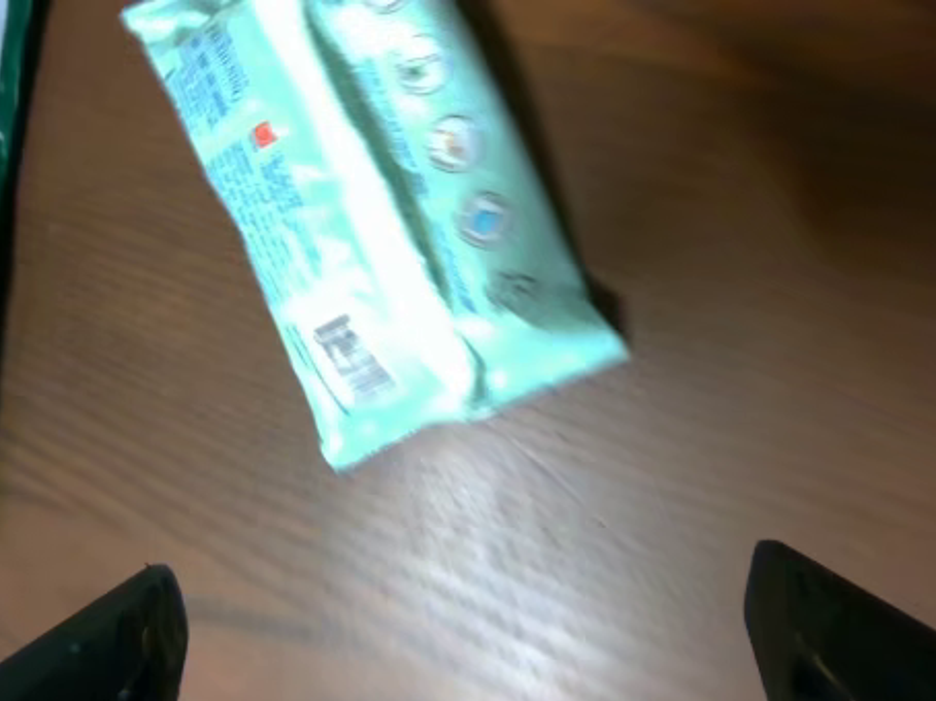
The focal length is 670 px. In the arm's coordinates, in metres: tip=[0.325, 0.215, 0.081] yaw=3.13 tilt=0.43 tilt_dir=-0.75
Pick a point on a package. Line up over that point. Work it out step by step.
Package: pixel (337, 99)
Going straight down, the gripper lands at: (555, 453)
Gap right in the image ≈ -0.048 m
Gap up in the image ≈ 0.086 m
Image right, in the arm's axes = (cos(yaw), sin(yaw)) = (cos(3.13), sin(3.13)) = (-1.000, 0.012)
Image up, in the arm's axes = (-sin(yaw), cos(yaw)) = (-0.012, -1.000)
Move = gap right * image right + gap up * image up = -0.048 * (-1.000, 0.012) + 0.086 * (-0.012, -1.000) = (0.047, -0.087) m
Target = tip + move = (0.325, 0.215) + (0.047, -0.087) = (0.372, 0.128) m
Distance to move = sqrt(0.047^2 + (-0.087)^2) = 0.099 m
Lined up before moving (within 0.02 m)? 0.099 >= 0.02, so no
